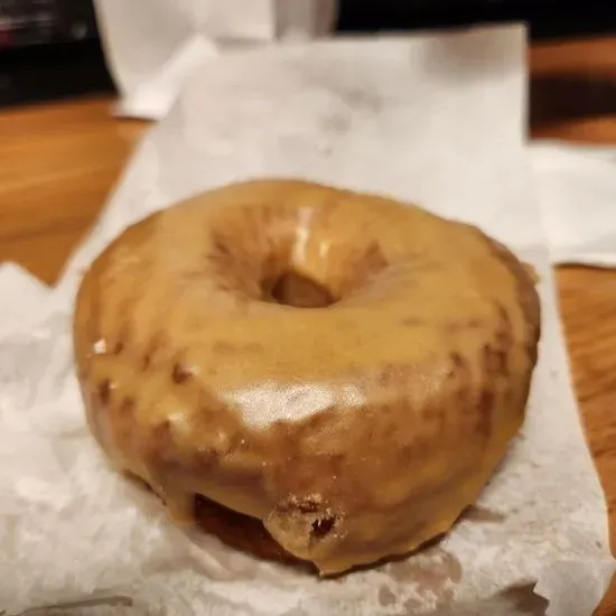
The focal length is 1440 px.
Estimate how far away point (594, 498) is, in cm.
30.4
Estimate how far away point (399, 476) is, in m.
0.28
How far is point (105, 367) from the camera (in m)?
0.30
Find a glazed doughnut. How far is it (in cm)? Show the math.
Position in the image: (306, 367)
Edges: (74, 337), (528, 391)
Size in pixels = sqrt((528 - 74)^2 + (391 - 337)^2) = 457 px
Real size ≈ 9.3 cm
Depth = focal length * real size / size in pixels = 1440 * 9.3 / 457 = 29.3 cm
